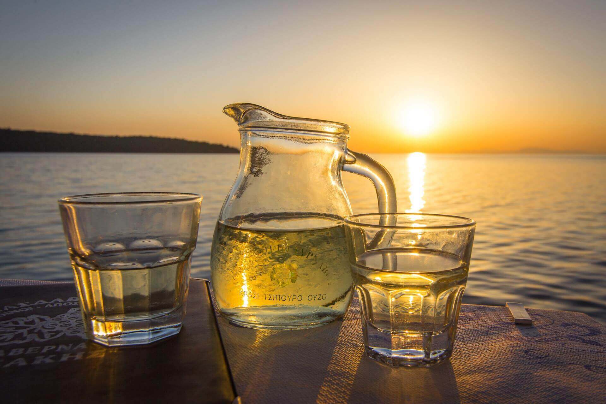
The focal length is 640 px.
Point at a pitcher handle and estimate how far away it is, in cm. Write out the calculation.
Position in the image: (383, 197)
Edge pixels: (363, 154), (396, 266)
Apparent span = √((396 − 363)² + (266 − 154)²) = 117 px
True span ≈ 7.7 cm
Depth = focal length × true span / apparent span = 640 × 7.7 / 117 = 42.1 cm
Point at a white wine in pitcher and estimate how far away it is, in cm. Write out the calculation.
Position in the image: (281, 275)
Edge pixels: (213, 271), (351, 280)
Apparent span = √((351 − 213)² + (280 − 271)²) = 138 px
True span ≈ 8.5 cm
Depth = focal length × true span / apparent span = 640 × 8.5 / 138 = 39.4 cm
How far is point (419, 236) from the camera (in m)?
0.337
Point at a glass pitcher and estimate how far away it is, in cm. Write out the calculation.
Position in the image: (289, 221)
Edge pixels: (272, 326), (303, 119)
Apparent span = √((303 − 272)² + (326 − 119)²) = 209 px
True span ≈ 13.2 cm
Depth = focal length × true span / apparent span = 640 × 13.2 / 209 = 40.4 cm
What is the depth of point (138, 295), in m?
0.345
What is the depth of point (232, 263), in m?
0.394
